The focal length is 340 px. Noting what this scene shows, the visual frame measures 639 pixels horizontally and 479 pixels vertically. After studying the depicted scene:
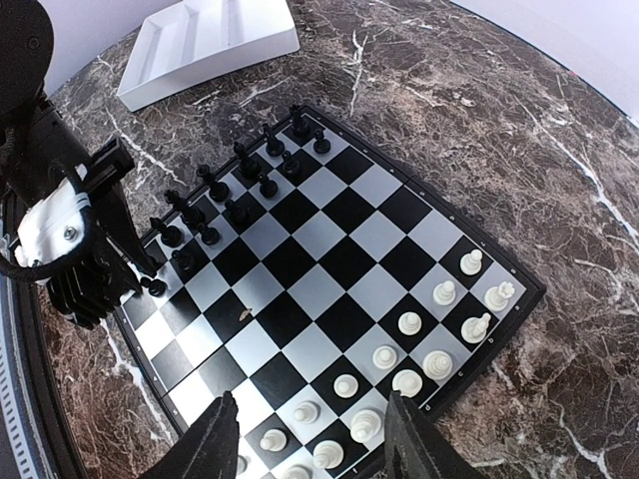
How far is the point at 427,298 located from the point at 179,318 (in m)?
0.194

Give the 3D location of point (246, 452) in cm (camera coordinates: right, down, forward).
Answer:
(-4.5, 15.0, 20.8)

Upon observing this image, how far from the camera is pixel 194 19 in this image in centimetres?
52.0

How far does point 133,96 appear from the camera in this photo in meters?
0.405

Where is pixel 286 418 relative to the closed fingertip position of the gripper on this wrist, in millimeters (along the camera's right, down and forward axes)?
(-17, 71, 120)

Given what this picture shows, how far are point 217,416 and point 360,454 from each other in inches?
6.15

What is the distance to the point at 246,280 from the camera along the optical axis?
0.862 feet

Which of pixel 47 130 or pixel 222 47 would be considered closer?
pixel 47 130

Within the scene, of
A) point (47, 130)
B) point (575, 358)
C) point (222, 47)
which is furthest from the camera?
point (222, 47)

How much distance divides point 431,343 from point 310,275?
3.98 inches

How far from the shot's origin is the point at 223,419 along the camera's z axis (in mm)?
84

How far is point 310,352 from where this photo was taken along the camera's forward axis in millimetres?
231

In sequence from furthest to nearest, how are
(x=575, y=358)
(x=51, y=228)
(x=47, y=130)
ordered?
(x=575, y=358) > (x=47, y=130) > (x=51, y=228)

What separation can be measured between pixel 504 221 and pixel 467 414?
0.158 m

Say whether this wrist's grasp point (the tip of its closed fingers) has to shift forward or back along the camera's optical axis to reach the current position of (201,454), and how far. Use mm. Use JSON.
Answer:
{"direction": "back", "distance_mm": 28}

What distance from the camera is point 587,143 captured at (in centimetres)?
26.7

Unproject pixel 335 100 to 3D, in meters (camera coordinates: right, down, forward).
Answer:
(0.028, -0.151, 0.349)

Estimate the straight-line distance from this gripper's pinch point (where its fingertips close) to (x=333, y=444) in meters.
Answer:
0.132

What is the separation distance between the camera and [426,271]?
23.7 centimetres

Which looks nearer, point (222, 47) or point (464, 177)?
point (464, 177)

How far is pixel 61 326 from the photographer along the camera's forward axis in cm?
30.3

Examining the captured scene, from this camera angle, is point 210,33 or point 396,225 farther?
point 210,33

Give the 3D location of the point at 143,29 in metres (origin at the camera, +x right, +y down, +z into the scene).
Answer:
(-0.306, -0.387, 0.495)

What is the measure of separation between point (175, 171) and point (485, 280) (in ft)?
1.059

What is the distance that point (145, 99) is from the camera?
41.6cm

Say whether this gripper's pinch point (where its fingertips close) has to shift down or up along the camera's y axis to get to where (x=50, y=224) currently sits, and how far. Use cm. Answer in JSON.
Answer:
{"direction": "up", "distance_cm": 6.0}

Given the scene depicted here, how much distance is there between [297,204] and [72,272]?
189mm
